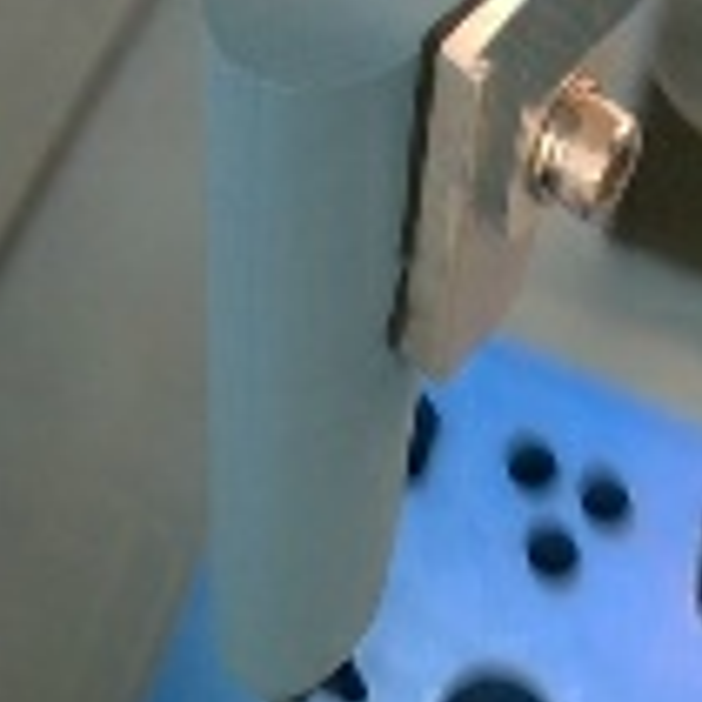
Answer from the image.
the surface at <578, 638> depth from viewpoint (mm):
341
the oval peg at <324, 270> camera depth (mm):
129
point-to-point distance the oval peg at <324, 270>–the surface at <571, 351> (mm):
344
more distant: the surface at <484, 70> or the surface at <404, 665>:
surface at <404, 665>
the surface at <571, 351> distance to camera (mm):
459
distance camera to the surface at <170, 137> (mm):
503
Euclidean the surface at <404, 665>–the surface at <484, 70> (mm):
240
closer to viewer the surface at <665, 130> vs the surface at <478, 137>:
surface at <478, 137>
